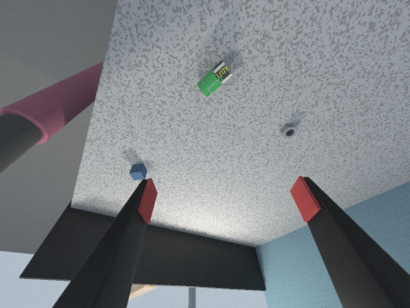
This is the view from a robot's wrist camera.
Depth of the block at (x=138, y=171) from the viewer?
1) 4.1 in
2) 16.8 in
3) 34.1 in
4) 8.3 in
2
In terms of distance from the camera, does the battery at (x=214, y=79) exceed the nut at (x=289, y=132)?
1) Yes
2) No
2
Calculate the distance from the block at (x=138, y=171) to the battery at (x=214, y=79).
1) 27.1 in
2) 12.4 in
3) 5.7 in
2
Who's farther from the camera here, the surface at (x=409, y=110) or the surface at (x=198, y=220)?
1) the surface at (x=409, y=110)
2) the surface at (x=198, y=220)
2
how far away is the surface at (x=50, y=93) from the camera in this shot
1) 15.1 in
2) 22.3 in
1
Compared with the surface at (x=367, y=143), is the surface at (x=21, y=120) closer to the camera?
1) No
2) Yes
2
